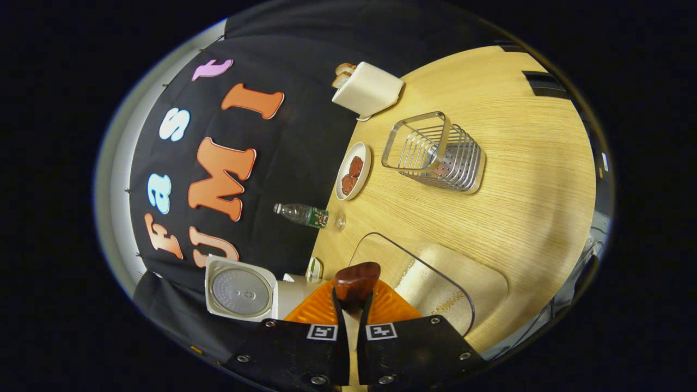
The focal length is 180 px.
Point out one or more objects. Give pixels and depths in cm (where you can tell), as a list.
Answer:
- open cooker (239, 292): 34.9 cm
- clear rice container (435, 283)
- water bottle (305, 214)
- dark wooden spoon (356, 279): 9.7 cm
- wooden table (517, 163)
- wire chopstick holder (435, 153)

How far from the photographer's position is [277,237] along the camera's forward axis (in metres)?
0.778

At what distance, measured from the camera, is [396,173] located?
1.229 feet

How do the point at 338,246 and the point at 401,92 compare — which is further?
the point at 338,246

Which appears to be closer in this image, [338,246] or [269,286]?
[269,286]

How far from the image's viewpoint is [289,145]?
0.700m

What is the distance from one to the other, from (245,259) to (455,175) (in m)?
0.964

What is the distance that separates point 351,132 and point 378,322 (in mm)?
833

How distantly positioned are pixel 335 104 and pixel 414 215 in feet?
2.356

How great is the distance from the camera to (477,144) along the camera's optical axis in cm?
17.2

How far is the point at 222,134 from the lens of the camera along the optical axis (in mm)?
569

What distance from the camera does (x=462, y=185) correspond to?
0.192m

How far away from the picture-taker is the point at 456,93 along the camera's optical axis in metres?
0.228

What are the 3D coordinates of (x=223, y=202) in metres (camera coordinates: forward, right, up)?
(0.642, -0.584, -0.018)

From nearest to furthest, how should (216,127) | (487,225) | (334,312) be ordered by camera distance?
1. (334,312)
2. (487,225)
3. (216,127)

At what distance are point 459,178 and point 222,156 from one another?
830mm

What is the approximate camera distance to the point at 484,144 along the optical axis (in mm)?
181

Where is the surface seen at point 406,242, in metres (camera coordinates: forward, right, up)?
(0.291, 0.097, -0.087)
